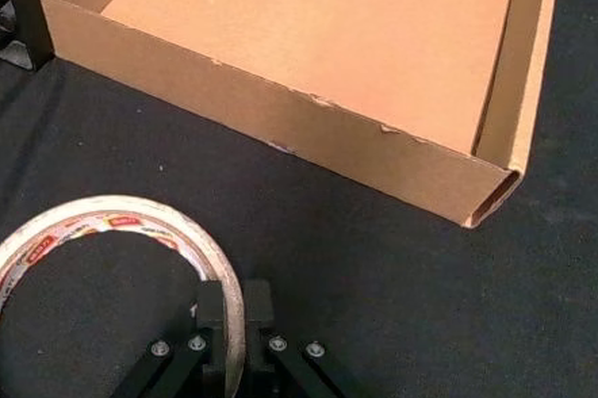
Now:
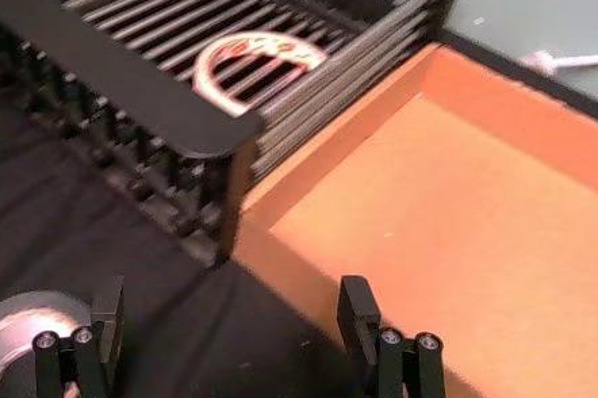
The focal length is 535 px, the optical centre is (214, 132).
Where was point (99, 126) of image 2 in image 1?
out of view
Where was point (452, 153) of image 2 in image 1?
out of view
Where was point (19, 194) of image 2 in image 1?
out of view
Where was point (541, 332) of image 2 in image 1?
[361, 47]
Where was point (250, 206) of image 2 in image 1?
out of view
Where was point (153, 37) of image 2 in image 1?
out of view
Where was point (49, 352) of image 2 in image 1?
on the gripper
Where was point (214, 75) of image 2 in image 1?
out of view
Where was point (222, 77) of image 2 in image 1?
out of view
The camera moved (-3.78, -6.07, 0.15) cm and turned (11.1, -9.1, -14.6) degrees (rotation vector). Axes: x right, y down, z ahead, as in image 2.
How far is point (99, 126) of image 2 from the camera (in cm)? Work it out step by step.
Same point in image 1: out of view, so can't triangulate
Depth ≈ 29.4 cm
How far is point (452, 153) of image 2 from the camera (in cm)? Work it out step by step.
Same point in image 1: out of view, so can't triangulate
Depth ≈ 33.0 cm
